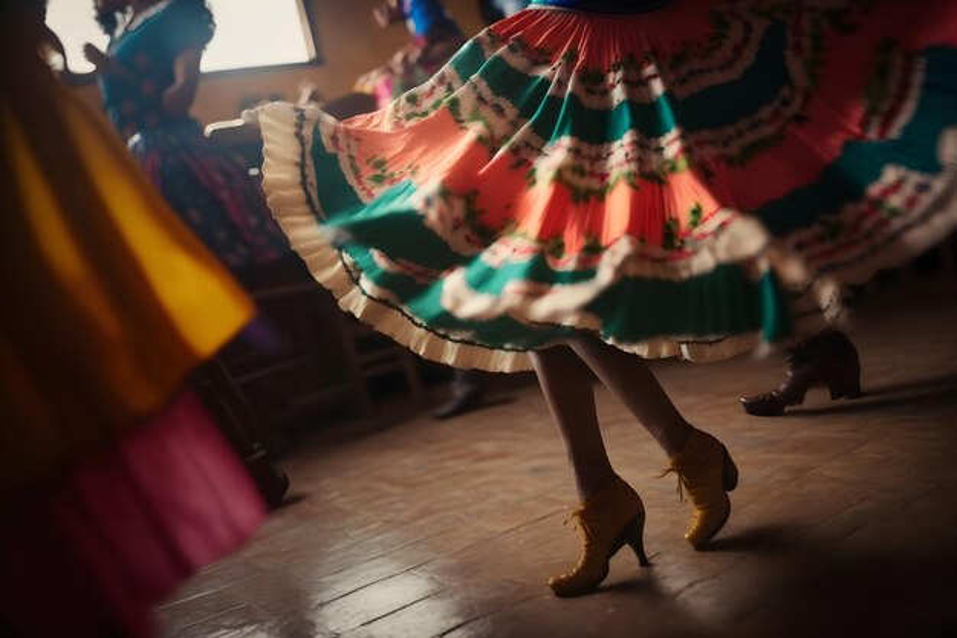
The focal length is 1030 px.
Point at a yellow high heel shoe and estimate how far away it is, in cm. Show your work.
Pixel: (604, 537)
Edges: (569, 595), (630, 487)
Apparent span = √((630 - 569)² + (595 - 487)²) = 124 px
Real span ≈ 18.7 cm
Distance from the camera = focal length × real span / apparent span = 1030 × 18.7 / 124 = 155.3 cm
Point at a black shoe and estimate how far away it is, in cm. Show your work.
Pixel: (811, 374)
Edges: (745, 410), (856, 349)
Apparent span = √((856 - 745)² + (410 - 349)²) = 127 px
Real span ≈ 28.1 cm
Distance from the camera = focal length × real span / apparent span = 1030 × 28.1 / 127 = 227.9 cm
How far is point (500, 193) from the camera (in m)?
1.474
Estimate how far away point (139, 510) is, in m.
1.177
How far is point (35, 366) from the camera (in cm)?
113.5
